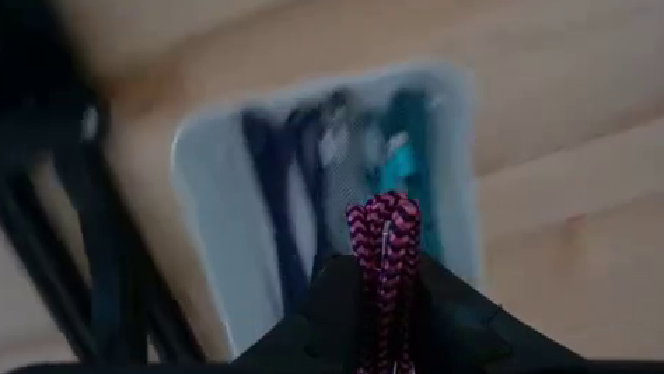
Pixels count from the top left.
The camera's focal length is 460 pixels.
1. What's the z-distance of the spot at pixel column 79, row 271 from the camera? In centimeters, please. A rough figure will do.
About 31 centimeters
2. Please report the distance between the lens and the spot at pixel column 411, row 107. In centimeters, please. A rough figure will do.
About 28 centimeters
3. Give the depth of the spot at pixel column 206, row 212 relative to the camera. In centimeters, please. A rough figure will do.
About 31 centimeters
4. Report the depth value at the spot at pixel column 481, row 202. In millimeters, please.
About 298 millimeters
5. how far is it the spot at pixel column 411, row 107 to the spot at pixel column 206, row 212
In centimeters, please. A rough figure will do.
About 15 centimeters
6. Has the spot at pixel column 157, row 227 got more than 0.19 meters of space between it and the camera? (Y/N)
Y
